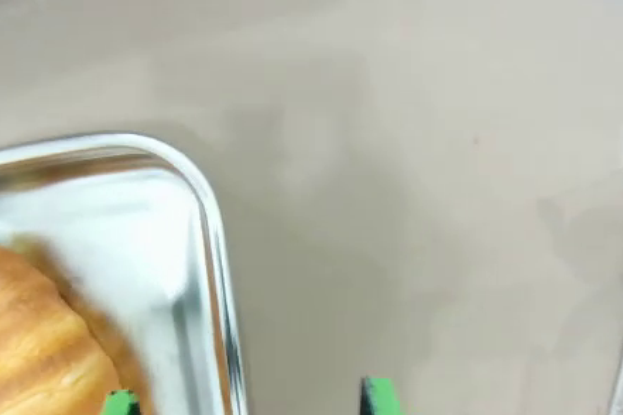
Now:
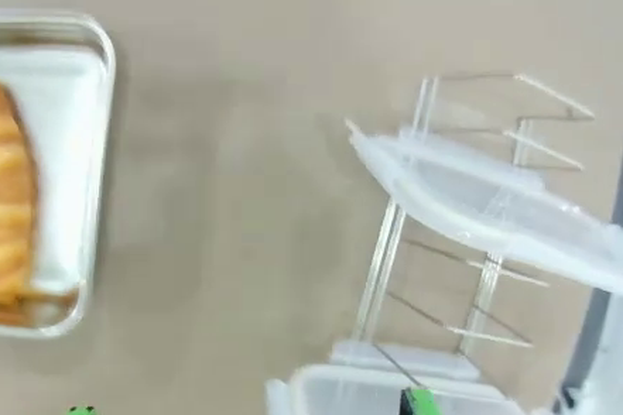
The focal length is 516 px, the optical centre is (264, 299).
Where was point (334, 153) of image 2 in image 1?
[565, 254]
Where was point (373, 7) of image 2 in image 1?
[574, 19]
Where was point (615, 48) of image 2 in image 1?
out of view
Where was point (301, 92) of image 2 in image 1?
[511, 173]
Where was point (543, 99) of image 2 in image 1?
out of view
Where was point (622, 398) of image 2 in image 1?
out of view
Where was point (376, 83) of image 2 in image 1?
[601, 137]
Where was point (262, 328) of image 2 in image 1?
out of view
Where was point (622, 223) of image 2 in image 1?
out of view
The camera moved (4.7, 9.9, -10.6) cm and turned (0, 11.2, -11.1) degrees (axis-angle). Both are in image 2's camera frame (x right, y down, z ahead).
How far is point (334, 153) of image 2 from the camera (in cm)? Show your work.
Same point in image 1: (565, 254)
Lens distortion: too large to triangulate
Depth ≈ 33.0 cm
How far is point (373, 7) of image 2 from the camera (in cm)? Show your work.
Same point in image 1: (574, 19)
Lens distortion: too large to triangulate
Depth ≈ 30.4 cm
